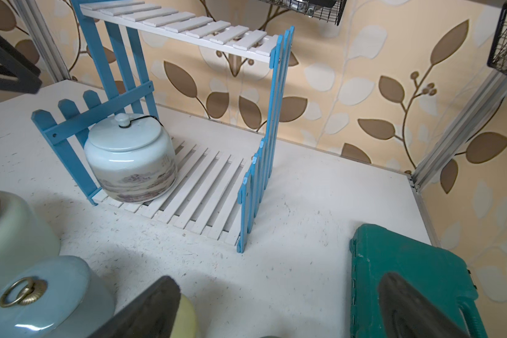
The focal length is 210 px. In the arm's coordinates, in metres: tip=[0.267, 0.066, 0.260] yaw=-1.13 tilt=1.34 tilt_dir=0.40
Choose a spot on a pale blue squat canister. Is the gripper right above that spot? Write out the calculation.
Pale blue squat canister: at (54, 304)
Going straight down, the gripper lands: below the picture
Offset right in the picture ≈ -0.205 m
Offset up in the picture ≈ 0.038 m
Picture right, in the arm's axes = (cos(yaw), sin(yaw)) = (cos(-1.13), sin(-1.13)) = (0.427, -0.904)
Picture up, in the arm's axes = (-sin(yaw), cos(yaw)) = (0.904, 0.427)
Move = offset right × picture right + offset up × picture up = -0.205 × (0.427, -0.904) + 0.038 × (0.904, 0.427) = (-0.053, 0.202) m
New position = tip + move = (0.267, 0.066) + (-0.053, 0.202) = (0.214, 0.268) m
Length of the move = √((-0.053)² + 0.202²) = 0.209 m
Lined up (within 0.02 m)? 0.209 ≥ 0.02, so no
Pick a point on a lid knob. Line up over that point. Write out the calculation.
Lid knob: at (121, 118)
Going straight down, the gripper lands: below the picture
Offset right in the picture ≈ -0.232 m
Offset up in the picture ≈ 0.253 m
Picture right, in the arm's axes = (cos(yaw), sin(yaw)) = (cos(-1.13), sin(-1.13)) = (0.427, -0.904)
Picture up, in the arm's axes = (-sin(yaw), cos(yaw)) = (0.904, 0.427)
Move = offset right × picture right + offset up × picture up = -0.232 × (0.427, -0.904) + 0.253 × (0.904, 0.427) = (0.130, 0.318) m
New position = tip + move = (0.267, 0.066) + (0.130, 0.318) = (0.397, 0.384) m
Length of the move = √(0.130² + 0.318²) = 0.344 m
Lined up to begin with (within 0.02 m)? 0.344 ≥ 0.02, so no
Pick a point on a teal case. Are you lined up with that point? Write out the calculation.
Teal case: at (433, 269)
Going straight down, the gripper lands: below the picture
Offset right in the picture ≈ 0.291 m
Offset up in the picture ≈ 0.124 m
Picture right, in the arm's axes = (cos(yaw), sin(yaw)) = (cos(-1.13), sin(-1.13)) = (0.427, -0.904)
Picture up, in the arm's axes = (-sin(yaw), cos(yaw)) = (0.904, 0.427)
Move = offset right × picture right + offset up × picture up = 0.291 × (0.427, -0.904) + 0.124 × (0.904, 0.427) = (0.236, -0.210) m
New position = tip + move = (0.267, 0.066) + (0.236, -0.210) = (0.503, -0.144) m
Length of the move = √(0.236² + (-0.210)²) = 0.316 m
Lined up (within 0.02 m)? 0.316 ≥ 0.02, so no
